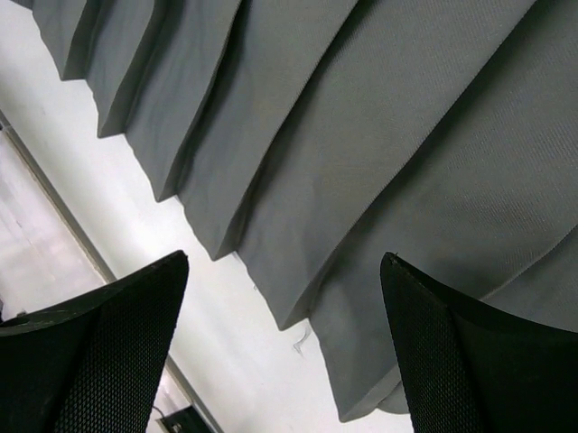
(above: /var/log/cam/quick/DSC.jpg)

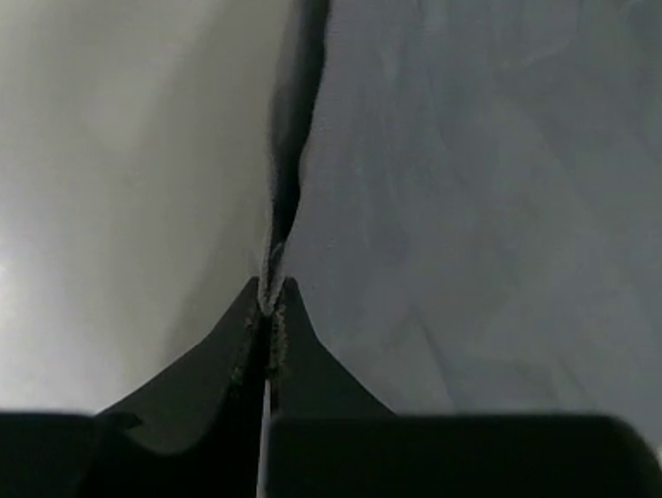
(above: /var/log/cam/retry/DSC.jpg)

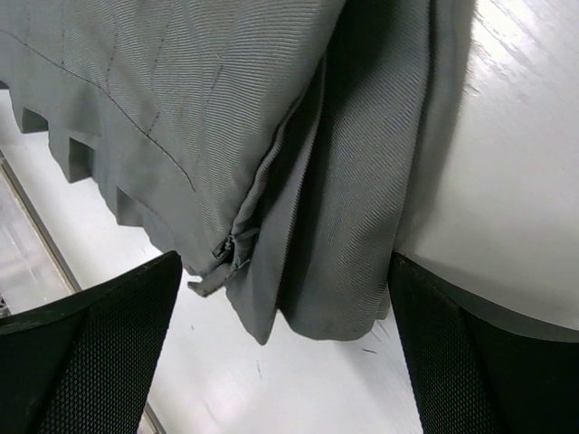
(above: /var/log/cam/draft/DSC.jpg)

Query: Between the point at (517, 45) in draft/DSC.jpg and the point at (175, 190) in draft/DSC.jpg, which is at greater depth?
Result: The point at (175, 190) in draft/DSC.jpg, I'd say.
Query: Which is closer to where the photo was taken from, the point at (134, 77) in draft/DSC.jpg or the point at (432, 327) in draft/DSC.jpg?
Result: The point at (432, 327) in draft/DSC.jpg, by the look of it.
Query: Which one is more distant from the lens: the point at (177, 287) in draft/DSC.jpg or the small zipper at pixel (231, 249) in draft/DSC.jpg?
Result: The small zipper at pixel (231, 249) in draft/DSC.jpg is farther.
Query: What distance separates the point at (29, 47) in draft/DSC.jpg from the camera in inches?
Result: Close to 8.9 inches.
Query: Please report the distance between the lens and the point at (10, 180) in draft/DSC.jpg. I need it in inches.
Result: 18.3 inches.
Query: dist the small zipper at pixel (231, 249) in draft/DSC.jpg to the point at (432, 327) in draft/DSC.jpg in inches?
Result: Estimated: 4.1 inches.
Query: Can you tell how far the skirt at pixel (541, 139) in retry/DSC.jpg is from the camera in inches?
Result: It's about 14.1 inches away.
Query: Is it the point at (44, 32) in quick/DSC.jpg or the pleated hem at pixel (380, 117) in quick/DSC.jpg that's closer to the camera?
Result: The pleated hem at pixel (380, 117) in quick/DSC.jpg is nearer the lens.
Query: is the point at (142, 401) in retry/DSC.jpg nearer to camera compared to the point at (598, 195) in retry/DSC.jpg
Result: yes
